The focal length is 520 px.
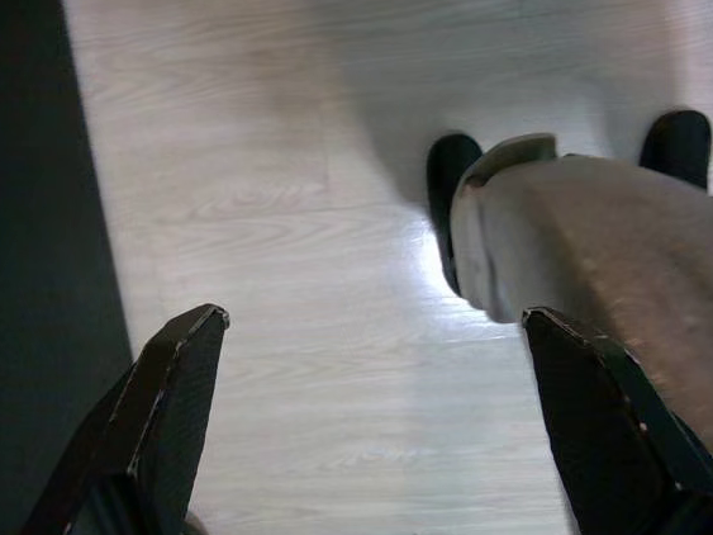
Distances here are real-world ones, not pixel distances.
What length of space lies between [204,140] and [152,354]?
0.52 meters

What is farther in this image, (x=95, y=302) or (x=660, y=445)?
(x=95, y=302)

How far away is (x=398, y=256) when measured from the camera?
1.925 feet

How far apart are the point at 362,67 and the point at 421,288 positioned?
249 mm

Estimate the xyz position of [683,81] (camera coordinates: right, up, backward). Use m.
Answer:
(0.324, 0.184, -0.512)

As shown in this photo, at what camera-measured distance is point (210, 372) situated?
0.10m

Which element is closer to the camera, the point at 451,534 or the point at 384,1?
the point at 384,1

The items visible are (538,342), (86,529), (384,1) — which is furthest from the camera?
(384,1)

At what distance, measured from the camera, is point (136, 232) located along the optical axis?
59.1 cm

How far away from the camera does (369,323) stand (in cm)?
61.2

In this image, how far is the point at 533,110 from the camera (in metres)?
0.53

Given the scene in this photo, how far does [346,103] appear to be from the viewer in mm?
539

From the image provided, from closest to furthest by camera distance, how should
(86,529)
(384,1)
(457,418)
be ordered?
(86,529), (384,1), (457,418)

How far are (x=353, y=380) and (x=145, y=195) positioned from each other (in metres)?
0.33

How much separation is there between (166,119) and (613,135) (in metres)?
0.47

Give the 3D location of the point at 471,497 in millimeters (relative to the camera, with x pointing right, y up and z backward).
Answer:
(149, -297, -676)

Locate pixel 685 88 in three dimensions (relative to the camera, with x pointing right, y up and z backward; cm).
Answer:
(32.7, 17.8, -51.4)

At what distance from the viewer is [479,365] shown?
2.033 feet

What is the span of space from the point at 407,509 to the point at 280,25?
0.61m

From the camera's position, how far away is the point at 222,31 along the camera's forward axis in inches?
20.68

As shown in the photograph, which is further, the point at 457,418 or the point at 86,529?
the point at 457,418

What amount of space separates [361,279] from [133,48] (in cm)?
35.0

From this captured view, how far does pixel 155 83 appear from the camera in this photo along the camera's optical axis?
544 millimetres
